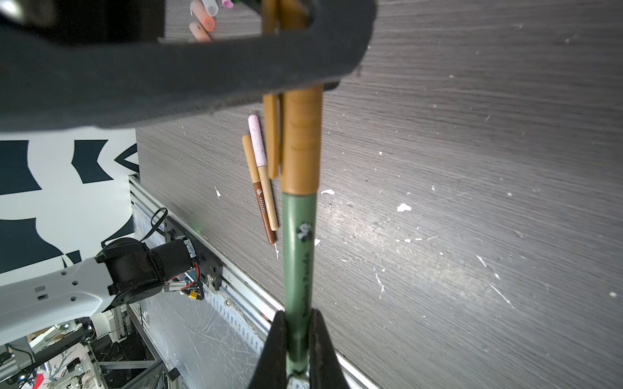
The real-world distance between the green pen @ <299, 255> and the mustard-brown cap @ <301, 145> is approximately 3.4 centimeters.
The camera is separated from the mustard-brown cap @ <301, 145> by 5.9 centimeters.
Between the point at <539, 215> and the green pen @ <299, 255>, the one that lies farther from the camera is the point at <539, 215>.
